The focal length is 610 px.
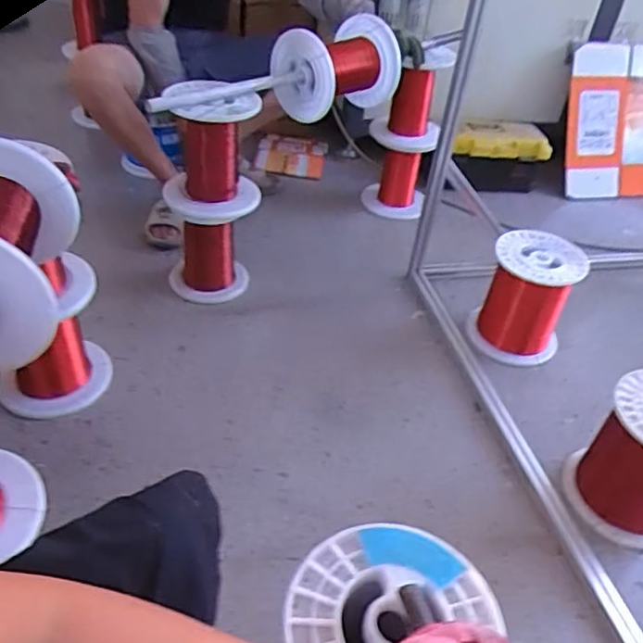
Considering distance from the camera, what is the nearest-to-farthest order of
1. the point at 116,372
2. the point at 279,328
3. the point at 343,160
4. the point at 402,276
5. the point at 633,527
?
1. the point at 633,527
2. the point at 116,372
3. the point at 279,328
4. the point at 402,276
5. the point at 343,160

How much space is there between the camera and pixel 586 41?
189.7 cm

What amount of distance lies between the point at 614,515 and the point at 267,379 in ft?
2.270

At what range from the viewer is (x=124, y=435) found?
1.128 meters

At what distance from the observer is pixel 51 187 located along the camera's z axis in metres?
0.827

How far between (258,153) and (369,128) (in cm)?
36.8

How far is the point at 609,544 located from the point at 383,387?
502 mm

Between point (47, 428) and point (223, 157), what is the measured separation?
0.650 meters

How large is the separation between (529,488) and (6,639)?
97.5cm

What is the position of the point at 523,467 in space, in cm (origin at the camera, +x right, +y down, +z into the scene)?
(38.8, 28.0, 116.6)

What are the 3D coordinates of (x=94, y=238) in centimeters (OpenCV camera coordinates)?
(-60.8, -22.3, 163.3)

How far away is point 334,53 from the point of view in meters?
1.512

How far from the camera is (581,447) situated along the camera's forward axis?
1220 millimetres

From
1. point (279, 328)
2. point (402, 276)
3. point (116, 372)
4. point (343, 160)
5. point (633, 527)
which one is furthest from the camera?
point (343, 160)

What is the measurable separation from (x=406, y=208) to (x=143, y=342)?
890mm

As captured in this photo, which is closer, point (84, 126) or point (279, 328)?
point (279, 328)

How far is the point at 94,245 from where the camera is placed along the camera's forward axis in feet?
5.315

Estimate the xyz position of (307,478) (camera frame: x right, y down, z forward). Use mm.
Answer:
(-26, 281, 1088)

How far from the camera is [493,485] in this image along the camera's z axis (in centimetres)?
109.6

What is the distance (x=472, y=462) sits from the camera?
1.136 metres

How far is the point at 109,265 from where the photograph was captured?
159.3cm

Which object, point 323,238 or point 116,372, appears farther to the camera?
point 323,238

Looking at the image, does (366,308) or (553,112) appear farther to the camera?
(553,112)
